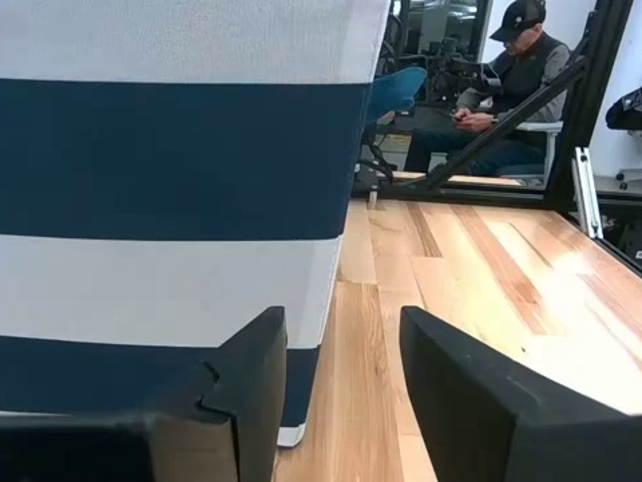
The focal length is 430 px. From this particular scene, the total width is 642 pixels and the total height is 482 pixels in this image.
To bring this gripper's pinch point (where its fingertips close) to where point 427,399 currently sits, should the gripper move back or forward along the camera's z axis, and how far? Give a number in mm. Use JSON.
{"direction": "back", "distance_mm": 22}

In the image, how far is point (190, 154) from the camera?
161mm

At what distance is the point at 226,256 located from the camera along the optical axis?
18.8cm

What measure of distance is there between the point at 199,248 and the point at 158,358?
75 mm

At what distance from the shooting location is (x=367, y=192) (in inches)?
29.03

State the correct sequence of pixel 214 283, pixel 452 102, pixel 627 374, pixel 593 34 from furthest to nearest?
pixel 452 102 > pixel 593 34 > pixel 627 374 > pixel 214 283

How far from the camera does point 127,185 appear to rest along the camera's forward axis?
0.166 meters

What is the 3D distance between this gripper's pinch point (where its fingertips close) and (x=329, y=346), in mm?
270

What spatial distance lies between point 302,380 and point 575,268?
442 millimetres

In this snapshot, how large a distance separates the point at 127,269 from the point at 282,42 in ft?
0.379

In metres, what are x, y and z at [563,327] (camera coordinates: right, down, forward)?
(0.232, 0.083, 0.416)

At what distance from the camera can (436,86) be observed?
2132mm

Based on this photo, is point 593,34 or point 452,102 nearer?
point 593,34

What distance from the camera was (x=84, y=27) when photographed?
0.446ft

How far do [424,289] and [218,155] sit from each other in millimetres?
351

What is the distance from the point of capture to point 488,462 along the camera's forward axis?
65mm

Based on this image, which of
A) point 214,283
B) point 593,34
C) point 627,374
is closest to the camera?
point 214,283

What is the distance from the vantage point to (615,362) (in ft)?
1.219

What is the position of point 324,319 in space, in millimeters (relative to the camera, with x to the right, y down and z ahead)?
(1, 39, 218)

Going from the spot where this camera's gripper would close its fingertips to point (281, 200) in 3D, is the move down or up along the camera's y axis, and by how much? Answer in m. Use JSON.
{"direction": "up", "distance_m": 0.037}

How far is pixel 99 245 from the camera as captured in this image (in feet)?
0.591

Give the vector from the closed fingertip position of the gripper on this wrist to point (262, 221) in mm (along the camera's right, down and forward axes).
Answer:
(-31, -28, 70)

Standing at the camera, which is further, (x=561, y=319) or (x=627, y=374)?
(x=561, y=319)

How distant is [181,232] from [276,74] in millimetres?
75

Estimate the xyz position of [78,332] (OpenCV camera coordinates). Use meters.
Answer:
(-0.120, 0.045, 0.210)

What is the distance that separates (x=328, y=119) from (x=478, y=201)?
638 mm
